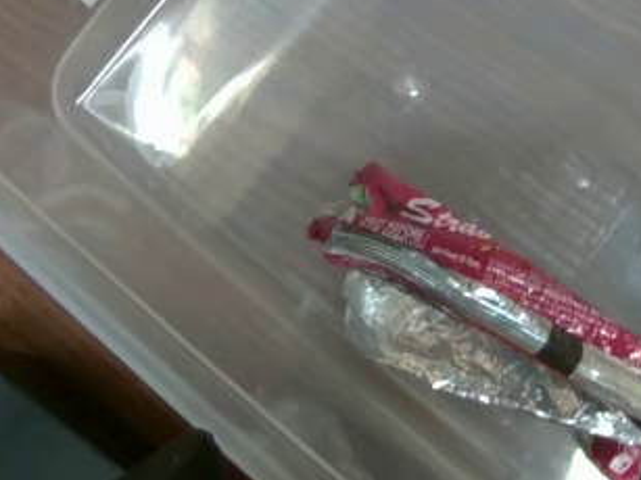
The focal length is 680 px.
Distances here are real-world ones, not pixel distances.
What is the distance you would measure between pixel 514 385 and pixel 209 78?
0.14 m

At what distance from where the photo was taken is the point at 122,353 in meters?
0.13

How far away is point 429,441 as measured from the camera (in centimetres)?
20.8

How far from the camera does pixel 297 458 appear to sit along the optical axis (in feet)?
0.71

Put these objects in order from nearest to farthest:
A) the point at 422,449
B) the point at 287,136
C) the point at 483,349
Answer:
the point at 483,349 < the point at 422,449 < the point at 287,136

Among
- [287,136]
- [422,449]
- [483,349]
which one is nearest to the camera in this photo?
[483,349]

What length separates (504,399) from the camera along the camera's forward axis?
17.3cm

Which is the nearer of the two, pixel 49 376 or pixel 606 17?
pixel 606 17

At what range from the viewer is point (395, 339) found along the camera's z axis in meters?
0.19

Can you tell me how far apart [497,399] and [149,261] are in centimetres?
12.4

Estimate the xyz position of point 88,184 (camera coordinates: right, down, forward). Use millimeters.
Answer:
(-77, -19, 244)

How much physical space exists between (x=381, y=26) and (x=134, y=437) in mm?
157

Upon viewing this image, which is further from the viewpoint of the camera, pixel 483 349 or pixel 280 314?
pixel 280 314

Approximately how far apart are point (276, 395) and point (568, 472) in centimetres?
9.3

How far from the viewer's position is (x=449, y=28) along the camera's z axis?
0.737ft

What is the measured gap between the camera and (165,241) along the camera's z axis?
0.774ft

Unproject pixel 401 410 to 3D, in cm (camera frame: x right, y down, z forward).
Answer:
(2.6, 5.3, 21.1)

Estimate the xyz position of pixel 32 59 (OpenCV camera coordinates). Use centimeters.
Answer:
(-9.3, -5.9, 23.8)

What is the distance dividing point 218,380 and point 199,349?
0.01m

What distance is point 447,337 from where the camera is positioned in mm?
180

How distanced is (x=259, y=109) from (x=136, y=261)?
0.07 metres

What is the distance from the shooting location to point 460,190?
21.5cm
